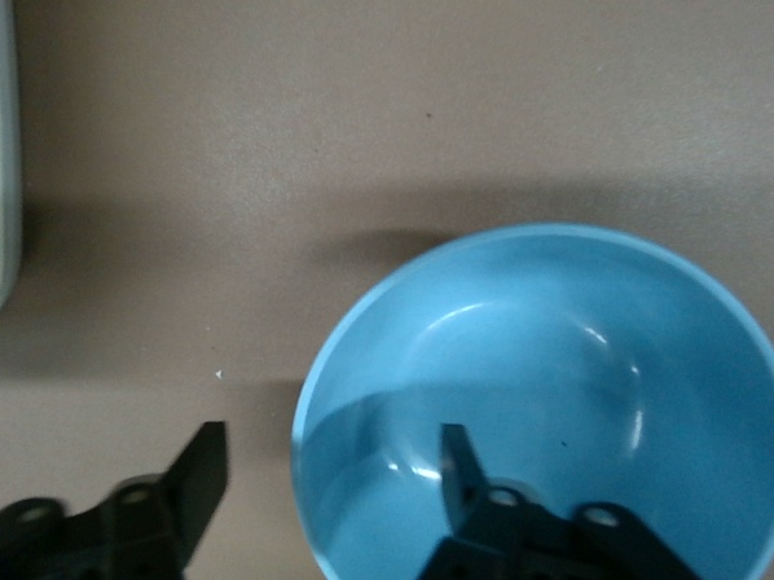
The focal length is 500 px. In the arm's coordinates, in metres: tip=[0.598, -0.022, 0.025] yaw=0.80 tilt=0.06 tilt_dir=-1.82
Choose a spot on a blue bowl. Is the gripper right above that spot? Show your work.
Blue bowl: at (542, 386)
Where the gripper would land: (332, 464)
Error right in the picture ≈ 0.076 m
Error up in the picture ≈ 0.018 m
Picture right, in the arm's axes = (cos(yaw), sin(yaw)) = (cos(0.80), sin(0.80)) = (0.697, 0.717)
Picture up, in the arm's axes = (-sin(yaw), cos(yaw)) = (-0.717, 0.697)
Move = error right · picture right + error up · picture up = 0.076 · (0.697, 0.717) + 0.018 · (-0.717, 0.697) = (0.040, 0.067) m
Goal = tip + move = (0.598, -0.022) + (0.040, 0.067) = (0.638, 0.045) m
Length of the move = √(0.040² + 0.067²) = 0.078 m
Lined up (within 0.02 m)? 0.078 ≥ 0.02, so no
